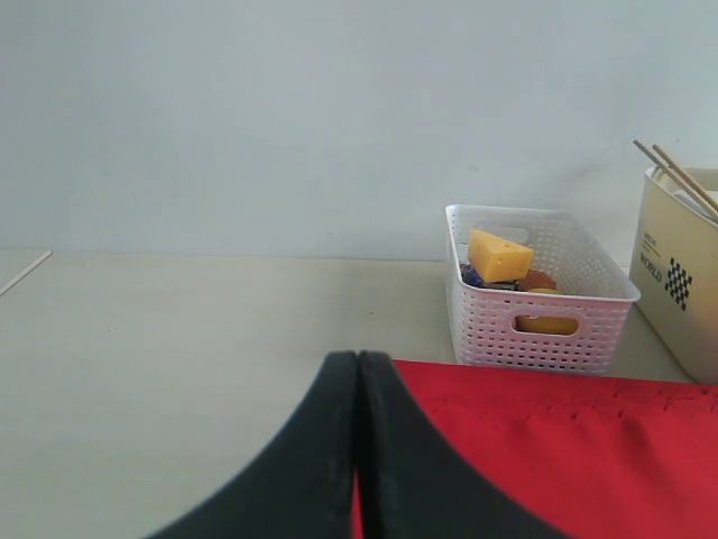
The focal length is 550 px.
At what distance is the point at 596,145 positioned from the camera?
0.628m

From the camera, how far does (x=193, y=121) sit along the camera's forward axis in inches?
24.43

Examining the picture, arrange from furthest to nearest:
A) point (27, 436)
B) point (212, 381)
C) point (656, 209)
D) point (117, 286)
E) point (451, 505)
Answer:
point (117, 286) → point (656, 209) → point (212, 381) → point (27, 436) → point (451, 505)

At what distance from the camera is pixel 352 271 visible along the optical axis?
0.662 meters

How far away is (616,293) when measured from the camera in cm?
46.1

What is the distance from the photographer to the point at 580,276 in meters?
0.546

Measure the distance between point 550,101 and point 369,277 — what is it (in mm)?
279

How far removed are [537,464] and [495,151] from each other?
36.2cm

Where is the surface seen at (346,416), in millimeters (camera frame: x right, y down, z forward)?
(-2, 27, 88)

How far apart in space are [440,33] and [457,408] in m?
0.376

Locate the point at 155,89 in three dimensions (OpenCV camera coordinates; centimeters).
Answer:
(-21.9, -16.9, 60.5)

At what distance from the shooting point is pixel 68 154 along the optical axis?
64.0 centimetres

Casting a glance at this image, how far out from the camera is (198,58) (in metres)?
0.590

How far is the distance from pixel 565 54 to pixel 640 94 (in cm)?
9.6

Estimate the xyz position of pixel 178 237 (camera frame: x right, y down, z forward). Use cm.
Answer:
(-22.0, -0.8, 68.4)

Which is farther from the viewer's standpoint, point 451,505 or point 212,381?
point 212,381

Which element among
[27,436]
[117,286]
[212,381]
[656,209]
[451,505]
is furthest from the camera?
[117,286]

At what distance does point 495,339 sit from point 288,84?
34.7 cm

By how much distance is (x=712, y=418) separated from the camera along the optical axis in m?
0.423

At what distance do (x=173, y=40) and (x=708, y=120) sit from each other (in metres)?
0.585

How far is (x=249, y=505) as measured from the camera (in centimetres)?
6.3

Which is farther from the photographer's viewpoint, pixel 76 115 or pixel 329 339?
pixel 76 115

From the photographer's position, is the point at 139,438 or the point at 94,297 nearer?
the point at 139,438
